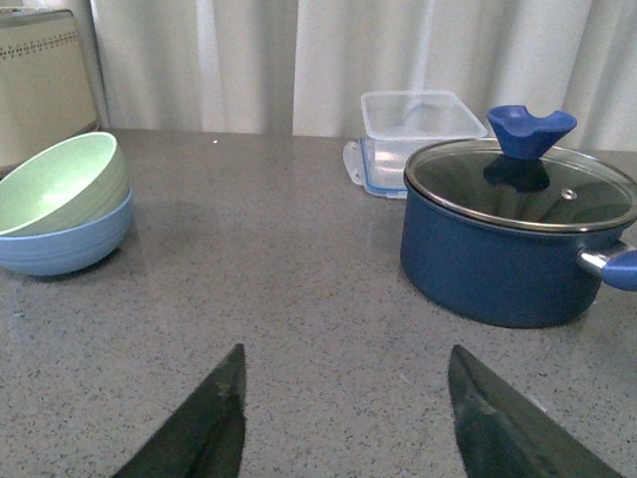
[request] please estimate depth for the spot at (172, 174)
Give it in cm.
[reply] 59.0
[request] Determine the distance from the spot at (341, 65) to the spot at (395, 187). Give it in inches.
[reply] 10.0
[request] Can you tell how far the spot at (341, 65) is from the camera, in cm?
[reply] 68.7
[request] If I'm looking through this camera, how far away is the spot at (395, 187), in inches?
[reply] 20.9
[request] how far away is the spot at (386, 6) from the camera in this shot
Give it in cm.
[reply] 64.7
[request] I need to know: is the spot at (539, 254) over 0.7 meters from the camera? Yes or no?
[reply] no
